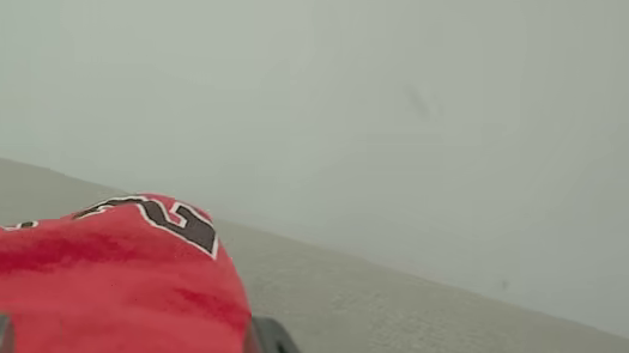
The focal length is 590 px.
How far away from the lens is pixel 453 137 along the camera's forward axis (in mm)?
621

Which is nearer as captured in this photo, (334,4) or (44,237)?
(44,237)

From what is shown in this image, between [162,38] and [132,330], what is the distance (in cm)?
57.5

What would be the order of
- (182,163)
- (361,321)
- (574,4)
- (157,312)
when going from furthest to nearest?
1. (182,163)
2. (574,4)
3. (361,321)
4. (157,312)

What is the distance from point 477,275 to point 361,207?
0.130 m

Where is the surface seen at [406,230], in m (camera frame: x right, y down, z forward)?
(0.091, 0.058, 0.663)

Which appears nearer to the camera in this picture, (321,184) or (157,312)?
(157,312)

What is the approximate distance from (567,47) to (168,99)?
0.410 metres

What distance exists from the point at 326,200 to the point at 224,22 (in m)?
0.228

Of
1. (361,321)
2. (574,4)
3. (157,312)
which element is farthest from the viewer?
(574,4)

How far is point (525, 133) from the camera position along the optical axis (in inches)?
23.50

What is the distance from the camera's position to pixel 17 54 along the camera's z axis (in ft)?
2.646

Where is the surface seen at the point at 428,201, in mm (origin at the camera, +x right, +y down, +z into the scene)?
(107, 27, 646)

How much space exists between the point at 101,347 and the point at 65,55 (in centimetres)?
68.5

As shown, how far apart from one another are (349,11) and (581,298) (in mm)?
342

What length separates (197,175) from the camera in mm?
751

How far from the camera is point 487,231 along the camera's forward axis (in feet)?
2.076

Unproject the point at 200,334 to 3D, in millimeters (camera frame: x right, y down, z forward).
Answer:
(-40, 58, 212)

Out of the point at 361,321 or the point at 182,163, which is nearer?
the point at 361,321

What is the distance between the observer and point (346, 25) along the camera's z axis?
24.78 inches

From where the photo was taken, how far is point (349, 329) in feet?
1.073

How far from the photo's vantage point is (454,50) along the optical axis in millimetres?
600

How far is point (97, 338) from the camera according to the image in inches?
7.54
